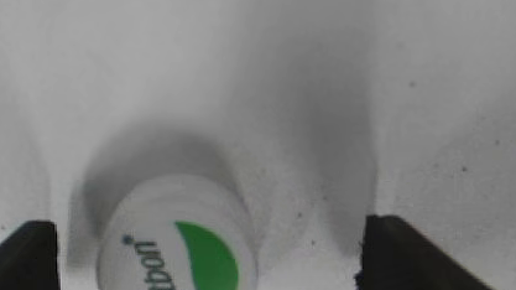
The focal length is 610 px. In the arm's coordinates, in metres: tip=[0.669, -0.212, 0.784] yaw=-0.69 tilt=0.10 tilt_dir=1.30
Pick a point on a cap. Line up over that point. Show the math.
Cap: at (177, 270)
Where the gripper would land: (212, 264)
Offset right in the image: about -0.007 m
Offset up in the image: about 0.005 m
Image right, in the arm's axes = (cos(yaw), sin(yaw)) = (cos(-0.69), sin(-0.69)) = (0.771, -0.637)
Image up, in the arm's axes = (-sin(yaw), cos(yaw)) = (0.637, 0.771)
Move = offset right * image right + offset up * image up = -0.007 * (0.771, -0.637) + 0.005 * (0.637, 0.771) = (-0.002, 0.008) m
Goal = tip + move = (0.669, -0.212) + (-0.002, 0.008) = (0.667, -0.204) m
Distance to move = sqrt((-0.002)^2 + 0.008^2) = 0.008 m
Lined up before moving (within 0.02 m)? 0.008 < 0.02, so yes
